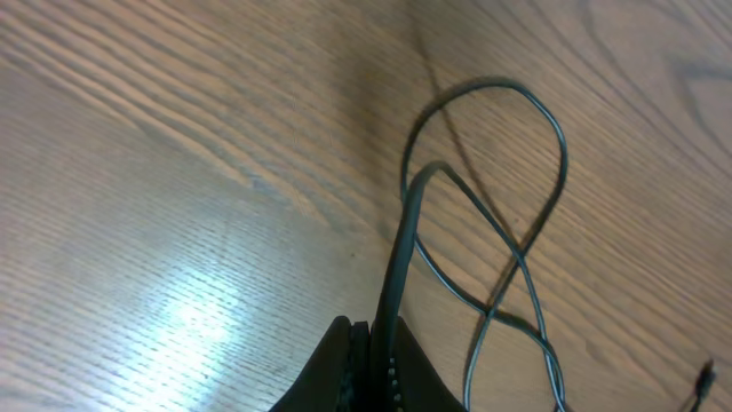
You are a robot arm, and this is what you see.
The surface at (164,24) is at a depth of 0.237 m.
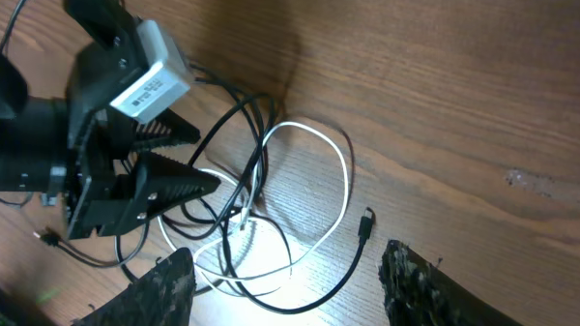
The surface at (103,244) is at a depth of 0.407 m.
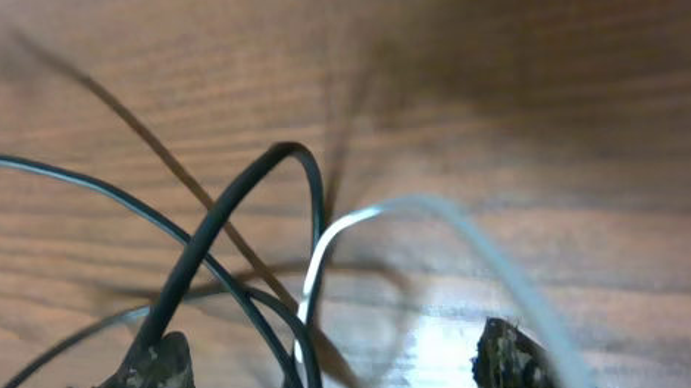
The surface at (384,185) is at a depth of 0.174 m.
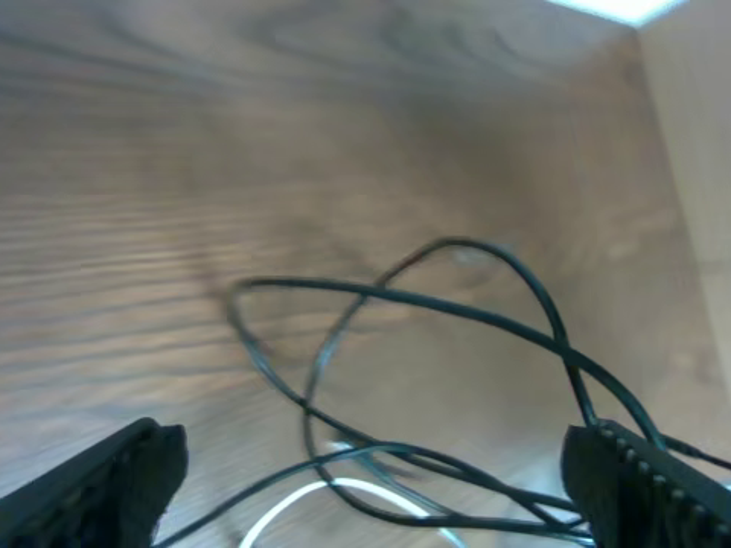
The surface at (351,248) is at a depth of 0.392 m.
